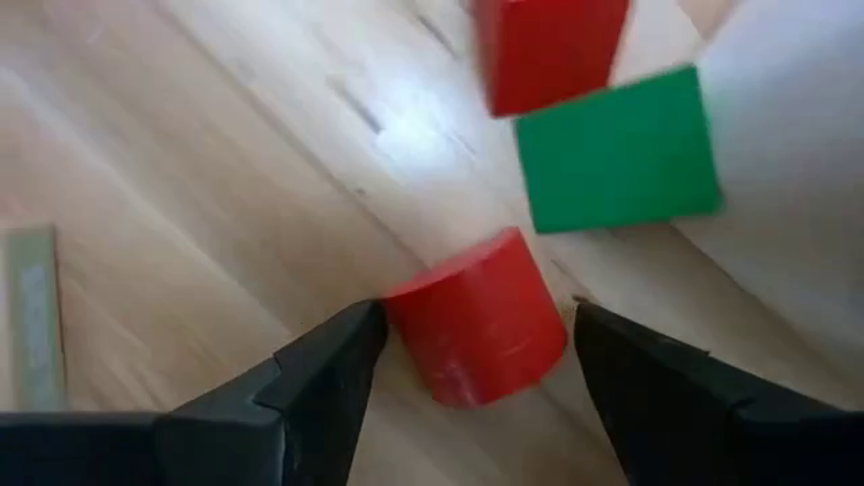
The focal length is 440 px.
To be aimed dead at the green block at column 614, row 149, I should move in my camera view up.
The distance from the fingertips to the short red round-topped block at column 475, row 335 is 1.7 cm.
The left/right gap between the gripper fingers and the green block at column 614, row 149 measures 2.8 cm to the right.
